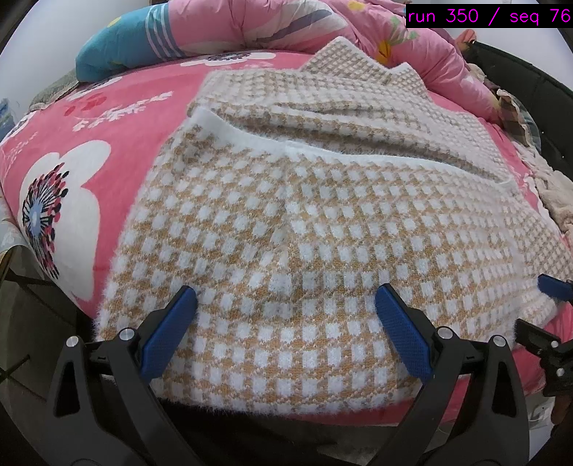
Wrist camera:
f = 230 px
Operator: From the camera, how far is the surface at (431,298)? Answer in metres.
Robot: 0.107
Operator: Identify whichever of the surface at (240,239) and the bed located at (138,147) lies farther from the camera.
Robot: bed located at (138,147)
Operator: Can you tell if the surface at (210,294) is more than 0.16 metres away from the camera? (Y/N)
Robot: N
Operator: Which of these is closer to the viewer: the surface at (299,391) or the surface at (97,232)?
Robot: surface at (299,391)
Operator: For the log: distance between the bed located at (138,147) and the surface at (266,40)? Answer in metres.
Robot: 0.566
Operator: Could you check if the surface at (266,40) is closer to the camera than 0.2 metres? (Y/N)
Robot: N
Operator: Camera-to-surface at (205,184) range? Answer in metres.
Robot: 0.129
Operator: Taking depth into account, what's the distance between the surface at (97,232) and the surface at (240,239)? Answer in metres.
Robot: 0.105
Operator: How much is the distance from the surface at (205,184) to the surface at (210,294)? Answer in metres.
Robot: 0.066
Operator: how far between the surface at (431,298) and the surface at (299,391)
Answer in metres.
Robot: 0.089
